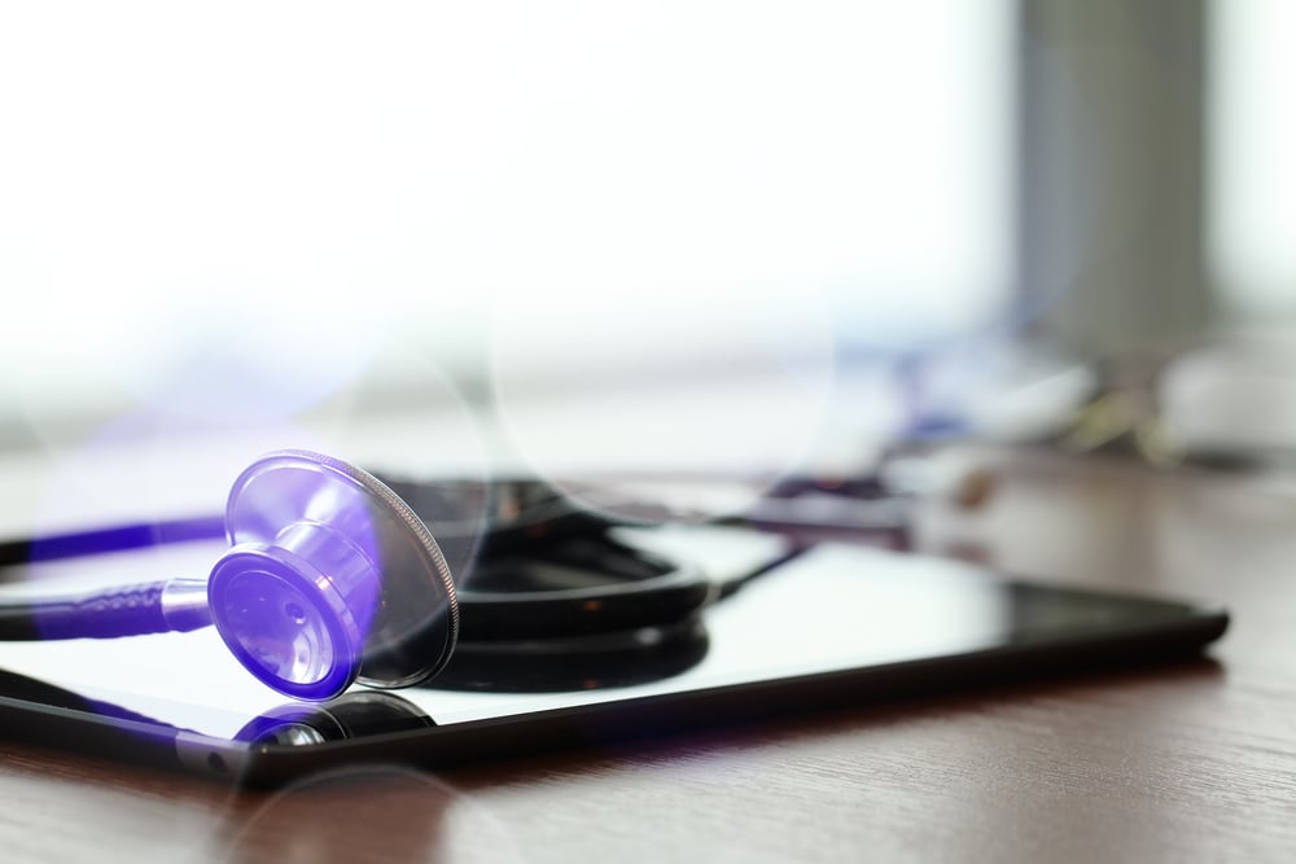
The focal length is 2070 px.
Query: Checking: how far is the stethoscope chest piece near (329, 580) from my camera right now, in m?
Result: around 0.316 metres
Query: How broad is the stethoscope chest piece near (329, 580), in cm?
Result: around 4.2 centimetres
